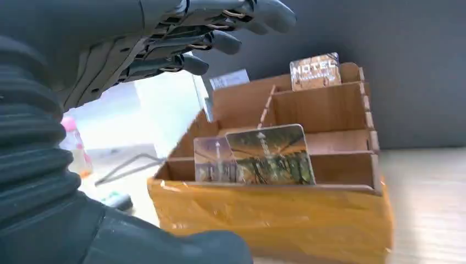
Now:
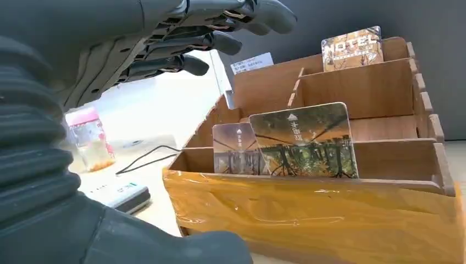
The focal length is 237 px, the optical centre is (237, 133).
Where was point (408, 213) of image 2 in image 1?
[352, 211]
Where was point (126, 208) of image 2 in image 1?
hidden
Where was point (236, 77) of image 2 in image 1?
[214, 92]
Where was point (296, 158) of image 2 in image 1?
[265, 168]
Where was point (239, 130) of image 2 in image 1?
[217, 143]
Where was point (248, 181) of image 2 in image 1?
[226, 188]
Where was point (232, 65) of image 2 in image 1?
[211, 80]
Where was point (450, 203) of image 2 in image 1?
[380, 202]
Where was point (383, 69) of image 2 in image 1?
[339, 91]
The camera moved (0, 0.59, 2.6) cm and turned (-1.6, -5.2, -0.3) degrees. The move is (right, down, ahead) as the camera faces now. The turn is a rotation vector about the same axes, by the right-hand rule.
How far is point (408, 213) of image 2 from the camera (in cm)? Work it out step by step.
Match in image 1: (352, 211)
Lens distortion: small
With the camera's turn undone = (352, 211) rotated by (1.6, 5.2, 0.3) degrees = (378, 208)
Shift in x = 378 - 408 = -30 px
Pixels from centre = 378 - 237 = 141 px
Depth = (focal length * move right - pixels from centre * move ahead) / shift = (237 * 0 - 141 * 2.6) / (-30) = (0 - 366.6) / (-30) = -366.6 / (-30) = 12.2 cm
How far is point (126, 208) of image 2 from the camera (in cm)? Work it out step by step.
Match in image 1: hidden, so can't triangulate
Estimated depth: about 28.2 cm
